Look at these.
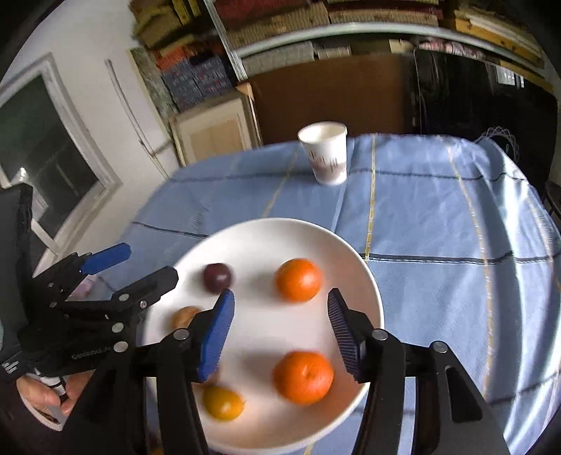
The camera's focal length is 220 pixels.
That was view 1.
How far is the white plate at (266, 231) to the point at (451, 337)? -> 24.2cm
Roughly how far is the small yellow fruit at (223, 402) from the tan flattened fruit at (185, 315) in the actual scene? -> 10.1cm
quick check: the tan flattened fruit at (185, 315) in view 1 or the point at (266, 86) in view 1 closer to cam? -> the tan flattened fruit at (185, 315) in view 1
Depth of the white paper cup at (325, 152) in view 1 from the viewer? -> 28.4cm
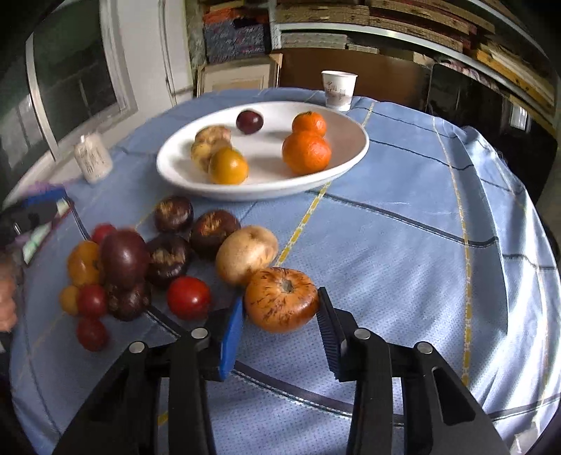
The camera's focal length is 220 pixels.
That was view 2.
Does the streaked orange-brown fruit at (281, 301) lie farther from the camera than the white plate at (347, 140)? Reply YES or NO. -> NO
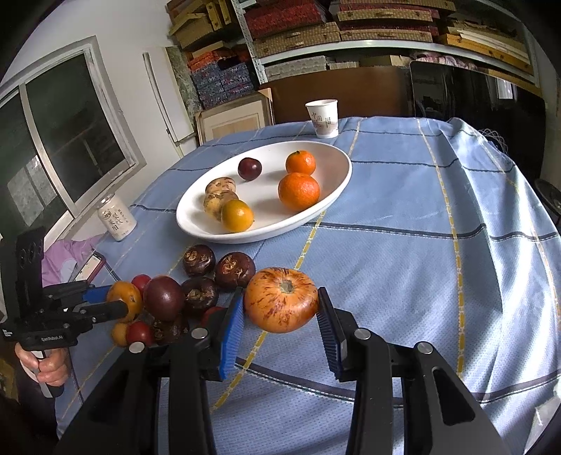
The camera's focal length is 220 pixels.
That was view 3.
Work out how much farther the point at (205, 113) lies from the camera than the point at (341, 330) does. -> 130.0cm
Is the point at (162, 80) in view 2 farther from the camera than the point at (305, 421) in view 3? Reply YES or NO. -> YES
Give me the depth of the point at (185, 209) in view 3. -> 29.8cm
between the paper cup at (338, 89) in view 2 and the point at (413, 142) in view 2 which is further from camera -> the paper cup at (338, 89) in view 2
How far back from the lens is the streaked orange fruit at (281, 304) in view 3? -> 10.2cm
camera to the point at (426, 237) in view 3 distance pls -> 18.7cm
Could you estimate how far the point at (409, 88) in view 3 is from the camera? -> 80.7cm
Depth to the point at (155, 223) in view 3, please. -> 36.1cm
